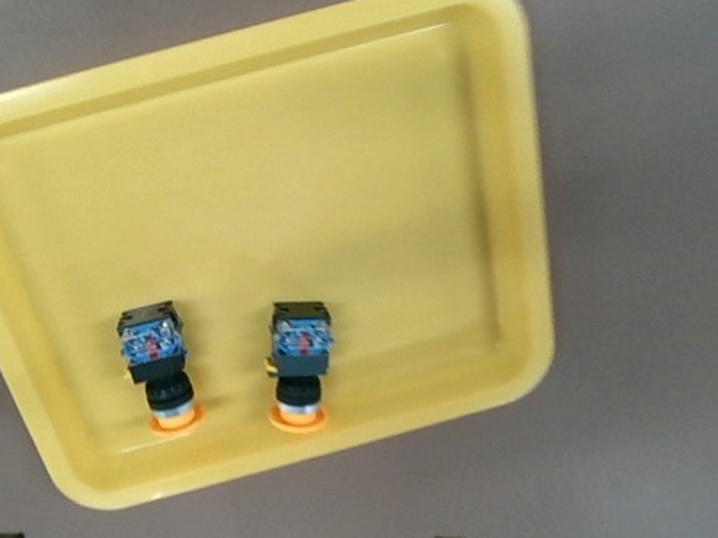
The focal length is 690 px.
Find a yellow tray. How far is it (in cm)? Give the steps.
Pixel: (340, 157)
Endpoints: (203, 39), (313, 455)
Size in the image = sqrt((313 - 203)^2 + (455 - 39)^2) = 430 px
True size: about 26.4 cm
Depth = focal length * true size / size in the image = 690 * 26.4 / 430 = 42.4 cm
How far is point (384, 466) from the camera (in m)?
0.497
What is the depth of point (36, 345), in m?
0.425
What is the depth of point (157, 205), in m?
0.407
